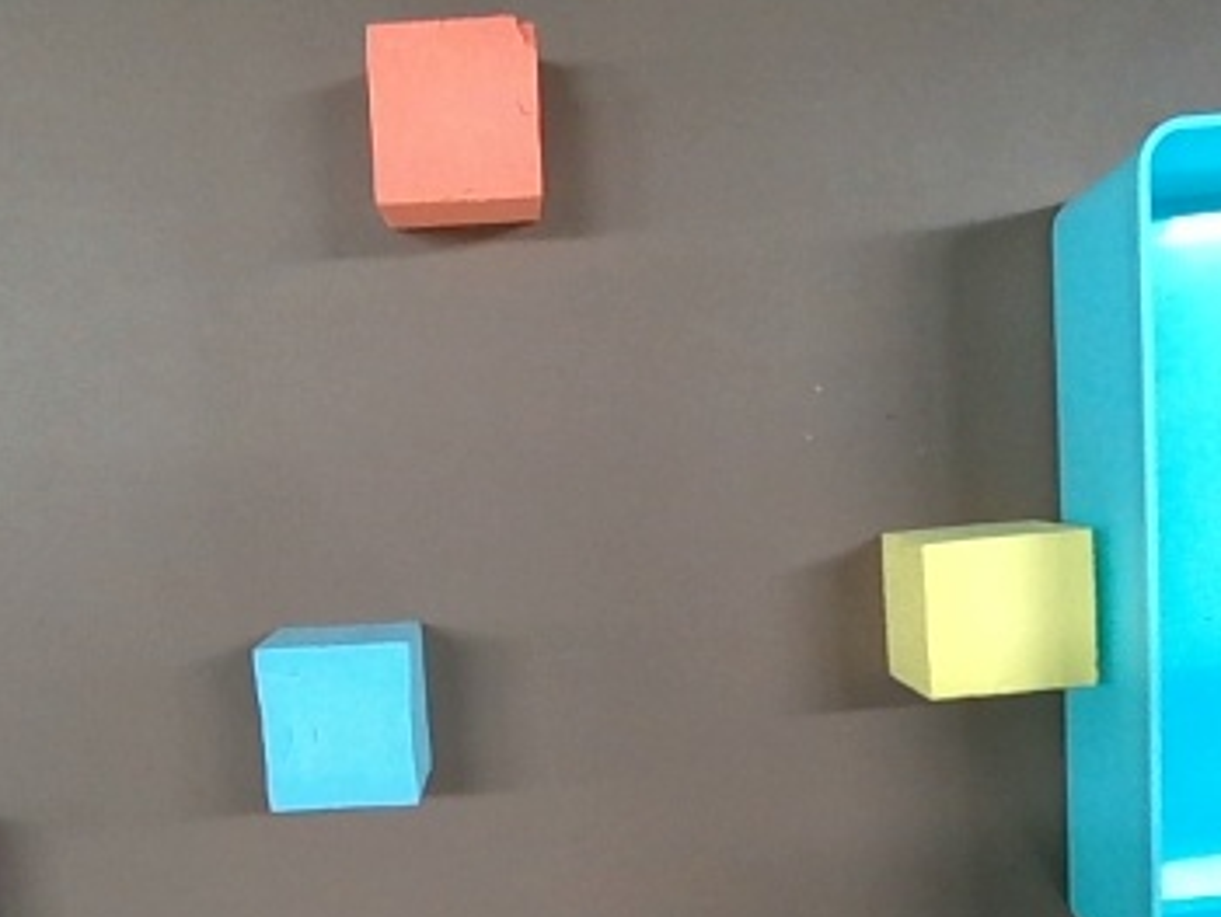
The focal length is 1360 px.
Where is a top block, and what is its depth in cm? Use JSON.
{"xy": [448, 81], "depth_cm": 47.2}
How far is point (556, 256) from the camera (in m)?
0.54
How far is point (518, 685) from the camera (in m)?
0.57
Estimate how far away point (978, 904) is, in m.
0.58
